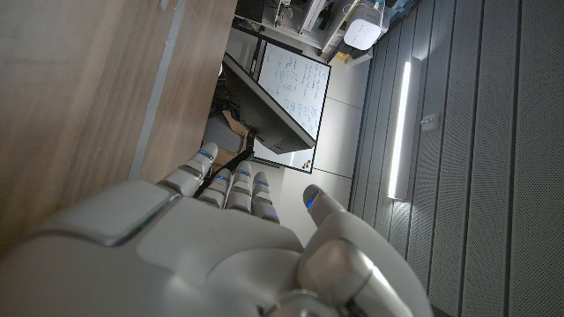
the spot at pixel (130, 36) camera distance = 14cm
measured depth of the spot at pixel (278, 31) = 220cm
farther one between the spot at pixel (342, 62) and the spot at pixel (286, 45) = the spot at pixel (342, 62)
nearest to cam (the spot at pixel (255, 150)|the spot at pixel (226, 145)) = the spot at pixel (226, 145)
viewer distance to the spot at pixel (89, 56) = 11cm
